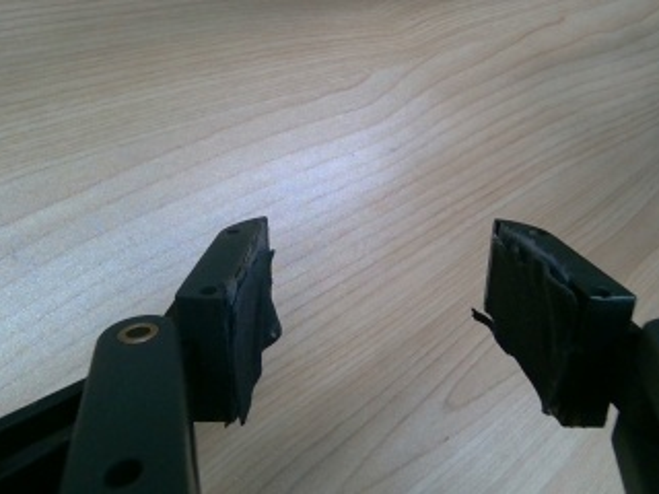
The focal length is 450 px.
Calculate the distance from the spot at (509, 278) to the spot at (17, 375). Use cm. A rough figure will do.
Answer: Approximately 12 cm.
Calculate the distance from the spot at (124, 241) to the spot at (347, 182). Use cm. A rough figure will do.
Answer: Approximately 8 cm.
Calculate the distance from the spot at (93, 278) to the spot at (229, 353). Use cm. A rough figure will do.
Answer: Approximately 8 cm.
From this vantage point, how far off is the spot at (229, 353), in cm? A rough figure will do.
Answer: Roughly 7 cm.
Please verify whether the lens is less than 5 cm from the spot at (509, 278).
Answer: no
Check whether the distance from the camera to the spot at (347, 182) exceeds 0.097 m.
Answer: yes
